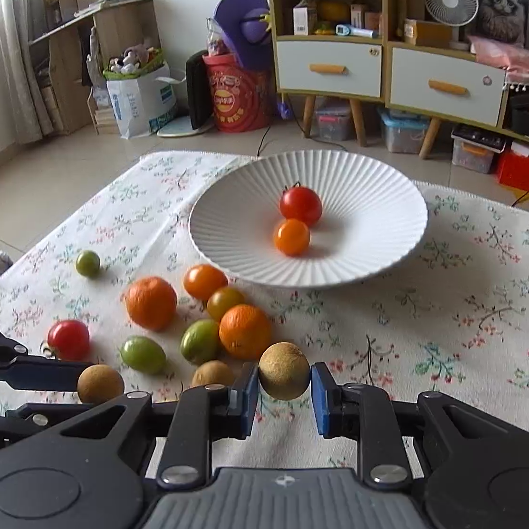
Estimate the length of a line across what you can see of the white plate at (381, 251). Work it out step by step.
Physical span ≈ 21.0 cm
Edge pixels: (187, 219), (428, 219)
Span in the image = 428 - 187 = 241 px
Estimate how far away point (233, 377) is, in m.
0.228
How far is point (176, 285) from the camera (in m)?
0.312
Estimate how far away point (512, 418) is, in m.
0.197
